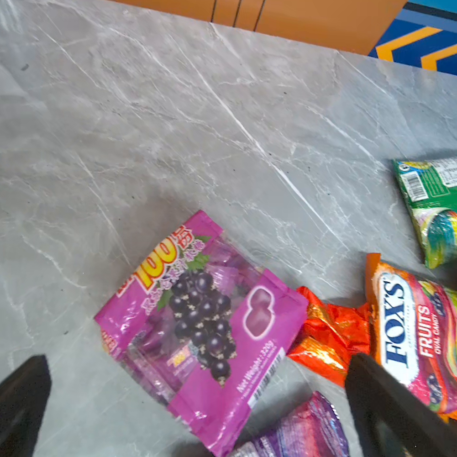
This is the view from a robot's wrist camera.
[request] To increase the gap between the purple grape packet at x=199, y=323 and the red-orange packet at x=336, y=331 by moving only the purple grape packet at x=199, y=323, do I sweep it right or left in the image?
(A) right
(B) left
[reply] B
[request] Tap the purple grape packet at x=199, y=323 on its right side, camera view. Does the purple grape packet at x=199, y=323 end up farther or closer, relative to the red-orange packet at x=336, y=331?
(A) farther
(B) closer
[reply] A
